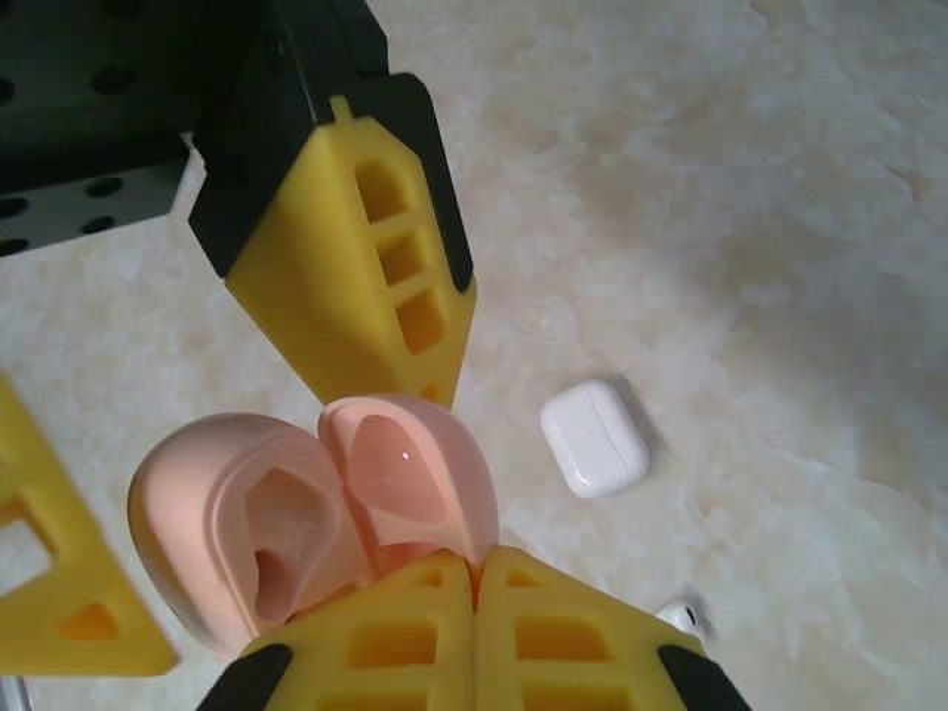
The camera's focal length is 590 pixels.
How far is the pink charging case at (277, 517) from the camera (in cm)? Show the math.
Real size ≈ 4.8 cm
Edges: (144, 562), (479, 451)
Size in pixels = √((479 − 144)² + (562 − 451)²) = 353 px
Distance = focal length × real size / size in pixels = 590 × 4.8 / 353 = 8.0 cm
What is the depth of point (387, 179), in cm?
9.9
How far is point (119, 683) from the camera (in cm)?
33.3
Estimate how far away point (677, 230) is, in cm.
35.2
